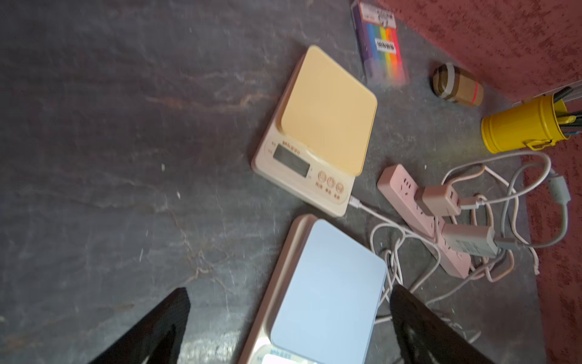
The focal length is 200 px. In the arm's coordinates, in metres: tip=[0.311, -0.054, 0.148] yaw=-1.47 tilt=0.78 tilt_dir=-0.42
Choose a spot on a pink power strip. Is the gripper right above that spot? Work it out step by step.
Pink power strip: pixel (399, 187)
Spot straight below the gripper: (232, 254)
Gap right in the picture ~ 0.240 m
Gap up in the picture ~ 0.080 m
Picture right, in the arm's axes = (cos(yaw), sin(yaw)) = (cos(-1.47), sin(-1.47)) = (0.101, -0.995)
Picture up, in the arm's axes = (-sin(yaw), cos(yaw)) = (0.995, 0.101)
Move = gap right * picture right + gap up * picture up = 0.240 * (0.101, -0.995) + 0.080 * (0.995, 0.101) = (0.104, -0.231) m
Target = tip + move = (0.311, -0.054) + (0.104, -0.231) = (0.415, -0.285) m
Length of the move = sqrt(0.104**2 + (-0.231)**2) = 0.253 m
Lined up (within 0.02 m)? 0.253 >= 0.02, so no
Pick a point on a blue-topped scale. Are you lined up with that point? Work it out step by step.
Blue-topped scale: pixel (328, 284)
Spot straight below the gripper: (232, 254)
Gap right in the picture ~ 0.101 m
Gap up in the picture ~ -0.032 m
Picture right, in the arm's axes = (cos(yaw), sin(yaw)) = (cos(-1.47), sin(-1.47)) = (0.101, -0.995)
Picture up, in the arm's axes = (-sin(yaw), cos(yaw)) = (0.995, 0.101)
Move = gap right * picture right + gap up * picture up = 0.101 * (0.101, -0.995) + (-0.032) * (0.995, 0.101) = (-0.022, -0.104) m
Target = tip + move = (0.311, -0.054) + (-0.022, -0.104) = (0.289, -0.158) m
Length of the move = sqrt((-0.022)**2 + (-0.104)**2) = 0.106 m
Lined up (within 0.02 m)? 0.106 >= 0.02, so no
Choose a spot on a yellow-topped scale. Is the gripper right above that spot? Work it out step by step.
Yellow-topped scale: pixel (324, 113)
Spot straight below the gripper: (232, 254)
Gap right in the picture ~ 0.097 m
Gap up in the picture ~ 0.155 m
Picture right, in the arm's axes = (cos(yaw), sin(yaw)) = (cos(-1.47), sin(-1.47)) = (0.101, -0.995)
Picture up, in the arm's axes = (-sin(yaw), cos(yaw)) = (0.995, 0.101)
Move = gap right * picture right + gap up * picture up = 0.097 * (0.101, -0.995) + 0.155 * (0.995, 0.101) = (0.164, -0.081) m
Target = tip + move = (0.311, -0.054) + (0.164, -0.081) = (0.475, -0.135) m
Length of the move = sqrt(0.164**2 + (-0.081)**2) = 0.183 m
Lined up (within 0.02 m)? 0.183 >= 0.02, so no
